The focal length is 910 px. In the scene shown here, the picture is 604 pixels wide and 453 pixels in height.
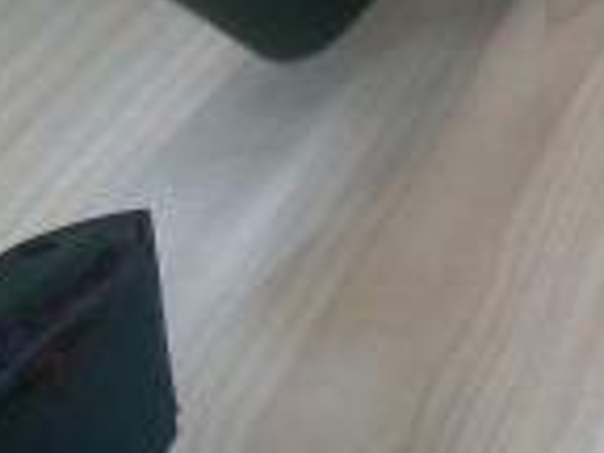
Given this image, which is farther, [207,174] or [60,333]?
[207,174]

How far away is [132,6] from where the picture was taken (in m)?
0.198

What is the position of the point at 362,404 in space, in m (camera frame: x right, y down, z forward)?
(0.010, 0.028, 0.144)

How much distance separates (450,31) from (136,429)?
13.0cm

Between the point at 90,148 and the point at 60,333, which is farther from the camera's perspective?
the point at 90,148

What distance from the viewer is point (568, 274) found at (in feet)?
0.508

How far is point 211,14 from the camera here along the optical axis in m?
0.135

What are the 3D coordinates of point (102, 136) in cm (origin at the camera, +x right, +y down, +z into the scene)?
(-3.5, -1.6, 17.9)

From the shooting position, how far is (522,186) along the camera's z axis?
16.7cm

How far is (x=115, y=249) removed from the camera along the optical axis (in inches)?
3.28

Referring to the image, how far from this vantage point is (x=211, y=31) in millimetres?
193

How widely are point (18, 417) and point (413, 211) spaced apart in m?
0.103

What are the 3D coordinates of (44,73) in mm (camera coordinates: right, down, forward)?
(-47, -29, 188)

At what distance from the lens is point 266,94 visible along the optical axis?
0.601 feet

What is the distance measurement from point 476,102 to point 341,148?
0.029 metres

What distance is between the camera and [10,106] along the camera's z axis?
184 mm

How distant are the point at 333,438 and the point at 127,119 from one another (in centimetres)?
7.4

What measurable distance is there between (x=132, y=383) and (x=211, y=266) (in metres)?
0.078

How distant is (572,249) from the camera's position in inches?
6.21
